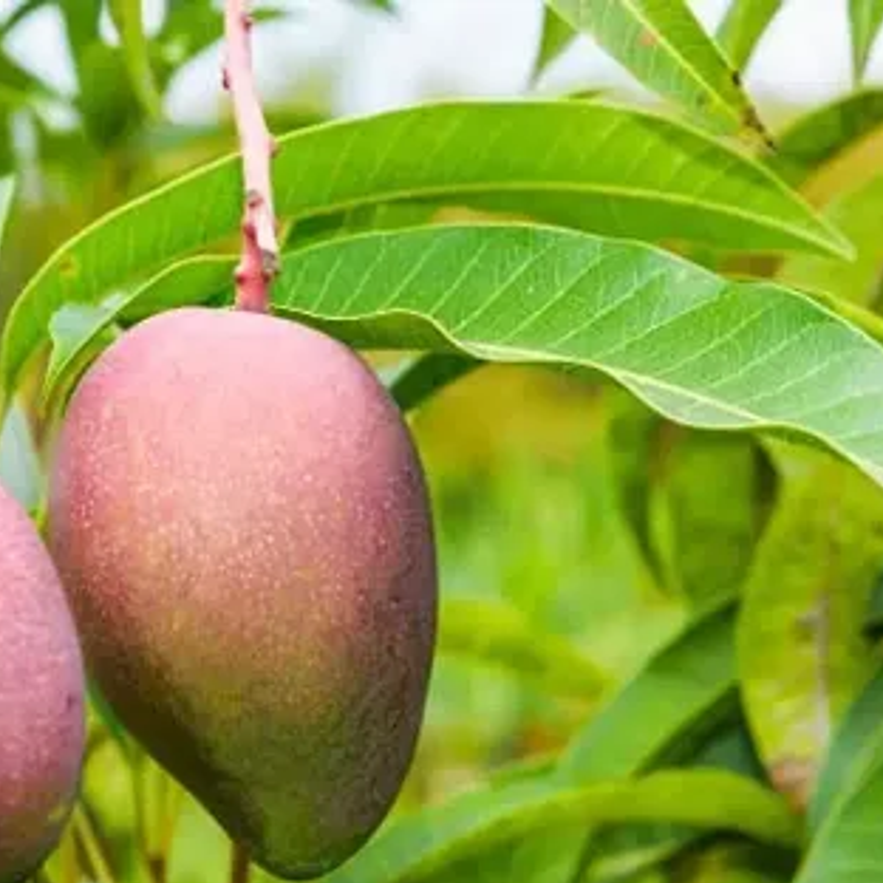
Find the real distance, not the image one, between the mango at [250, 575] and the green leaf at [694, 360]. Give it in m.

0.113 m

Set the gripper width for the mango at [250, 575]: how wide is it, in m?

I'd say 0.068 m.

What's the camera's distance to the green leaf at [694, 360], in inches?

It's about 28.7 in away.

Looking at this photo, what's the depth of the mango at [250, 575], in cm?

Close to 67.0 cm.

